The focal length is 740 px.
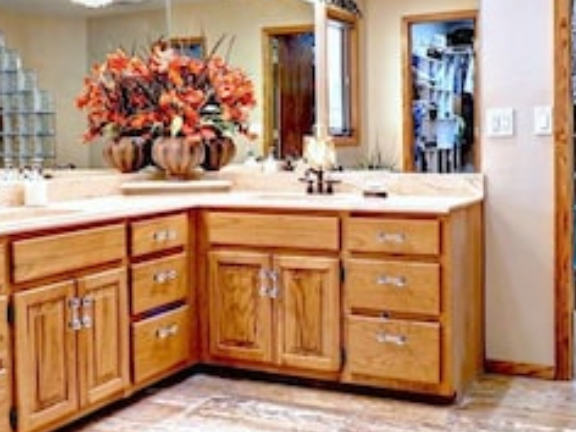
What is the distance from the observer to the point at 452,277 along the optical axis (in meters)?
2.83

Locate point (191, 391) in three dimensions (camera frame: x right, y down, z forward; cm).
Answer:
(-39, 73, 320)

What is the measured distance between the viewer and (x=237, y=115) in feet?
12.3

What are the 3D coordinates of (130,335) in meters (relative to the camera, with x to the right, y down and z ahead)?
(-0.60, 0.46, 2.98)

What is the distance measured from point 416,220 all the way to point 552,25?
1.06 m

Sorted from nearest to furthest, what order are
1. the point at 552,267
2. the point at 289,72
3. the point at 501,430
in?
1. the point at 501,430
2. the point at 552,267
3. the point at 289,72

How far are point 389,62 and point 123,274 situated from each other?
5.15ft

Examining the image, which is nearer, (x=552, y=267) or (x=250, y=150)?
(x=552, y=267)

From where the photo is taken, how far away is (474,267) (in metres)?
3.12

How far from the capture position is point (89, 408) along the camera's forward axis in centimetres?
280

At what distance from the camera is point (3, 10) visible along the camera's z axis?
3.21 m

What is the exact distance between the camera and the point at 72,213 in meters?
2.87

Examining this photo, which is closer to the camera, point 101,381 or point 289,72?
point 101,381

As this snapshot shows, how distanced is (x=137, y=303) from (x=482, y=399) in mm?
1424

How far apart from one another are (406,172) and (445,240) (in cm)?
73

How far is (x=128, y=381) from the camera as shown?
2966 millimetres

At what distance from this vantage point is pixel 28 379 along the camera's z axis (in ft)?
8.36

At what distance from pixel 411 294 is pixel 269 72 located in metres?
1.44

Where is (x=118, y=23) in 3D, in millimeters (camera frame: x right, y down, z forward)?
(-806, -935, 3615)

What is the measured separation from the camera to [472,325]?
3.10 metres

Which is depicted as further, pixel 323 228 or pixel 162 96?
pixel 162 96

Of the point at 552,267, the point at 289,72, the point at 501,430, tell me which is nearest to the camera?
the point at 501,430

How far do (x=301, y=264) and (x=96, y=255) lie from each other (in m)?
0.81
